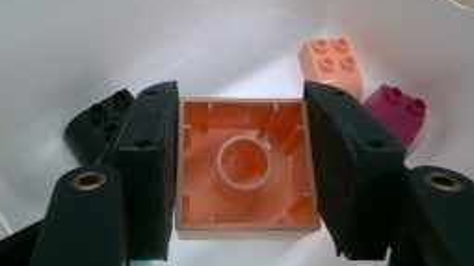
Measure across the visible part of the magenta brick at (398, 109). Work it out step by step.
Real span: about 3.7 cm
Opposite edges: (377, 88), (419, 130)
Span in pixels = sqrt((419 - 377)^2 + (130 - 88)^2) = 59 px
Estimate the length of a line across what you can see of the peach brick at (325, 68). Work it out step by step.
Real span: about 3.7 cm
Opposite edges: (302, 68), (357, 68)
Span in pixels = 357 - 302 = 55 px
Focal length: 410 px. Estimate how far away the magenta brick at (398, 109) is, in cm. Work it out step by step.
Depth = focal length * real span / span in pixels = 410 * 3.7 / 59 = 25.7 cm
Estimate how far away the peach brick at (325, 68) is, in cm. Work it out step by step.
Depth = focal length * real span / span in pixels = 410 * 3.7 / 55 = 27.6 cm
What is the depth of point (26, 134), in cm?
22.9
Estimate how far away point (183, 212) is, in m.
0.09
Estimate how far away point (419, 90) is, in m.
0.28
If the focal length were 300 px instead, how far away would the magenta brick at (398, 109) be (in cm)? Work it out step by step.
Depth = focal length * real span / span in pixels = 300 * 3.7 / 59 = 18.8 cm
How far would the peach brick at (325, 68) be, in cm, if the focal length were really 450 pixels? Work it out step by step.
Depth = focal length * real span / span in pixels = 450 * 3.7 / 55 = 30.3 cm
